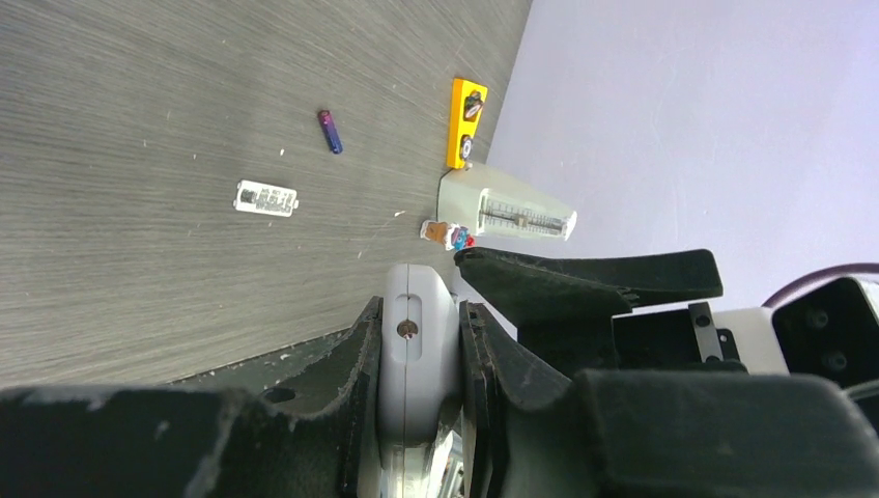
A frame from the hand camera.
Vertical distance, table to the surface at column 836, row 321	14.2 inches
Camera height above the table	10.8 inches
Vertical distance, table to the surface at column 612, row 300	10.9 inches
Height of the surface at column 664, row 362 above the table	12.2 inches
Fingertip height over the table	8.8 inches
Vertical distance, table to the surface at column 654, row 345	11.9 inches
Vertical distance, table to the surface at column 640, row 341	11.7 inches
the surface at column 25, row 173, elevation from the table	0.0 inches
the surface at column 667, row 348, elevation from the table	12.2 inches
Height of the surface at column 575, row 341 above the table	10.5 inches
